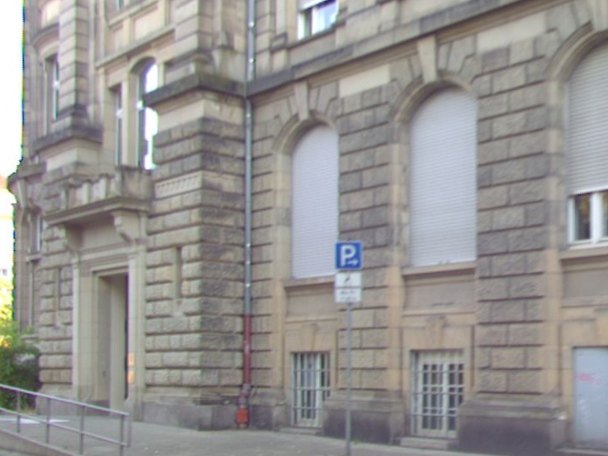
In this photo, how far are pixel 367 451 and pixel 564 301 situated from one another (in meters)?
4.41

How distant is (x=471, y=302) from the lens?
1430 centimetres

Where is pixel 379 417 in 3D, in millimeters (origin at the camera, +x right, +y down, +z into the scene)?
(1233, 3089, 15290)

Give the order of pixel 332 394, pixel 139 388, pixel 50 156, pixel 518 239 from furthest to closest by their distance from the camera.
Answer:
1. pixel 50 156
2. pixel 139 388
3. pixel 332 394
4. pixel 518 239

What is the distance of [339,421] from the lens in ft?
52.9

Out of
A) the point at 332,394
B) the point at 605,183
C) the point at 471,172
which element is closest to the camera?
the point at 605,183

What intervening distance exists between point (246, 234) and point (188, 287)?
1.52 m

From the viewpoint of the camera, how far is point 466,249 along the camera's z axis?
14.6 meters

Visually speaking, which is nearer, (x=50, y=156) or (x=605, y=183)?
(x=605, y=183)

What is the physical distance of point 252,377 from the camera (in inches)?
736

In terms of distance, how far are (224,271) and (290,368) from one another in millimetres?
2349

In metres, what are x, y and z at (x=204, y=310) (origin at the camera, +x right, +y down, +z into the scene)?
(-1.86, 1.57, 18.48)

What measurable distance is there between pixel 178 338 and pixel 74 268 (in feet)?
15.3

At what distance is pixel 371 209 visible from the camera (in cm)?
1613

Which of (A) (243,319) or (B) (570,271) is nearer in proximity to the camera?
(B) (570,271)

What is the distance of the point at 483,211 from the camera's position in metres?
13.9

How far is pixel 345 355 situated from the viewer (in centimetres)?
1637

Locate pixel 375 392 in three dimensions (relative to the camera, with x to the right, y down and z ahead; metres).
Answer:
(1.20, 2.73, 15.54)

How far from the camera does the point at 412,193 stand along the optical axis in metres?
15.8

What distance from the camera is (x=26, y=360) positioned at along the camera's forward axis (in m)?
27.5

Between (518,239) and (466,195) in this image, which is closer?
(518,239)

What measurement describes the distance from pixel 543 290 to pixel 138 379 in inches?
401

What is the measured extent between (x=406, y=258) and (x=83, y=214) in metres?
8.56
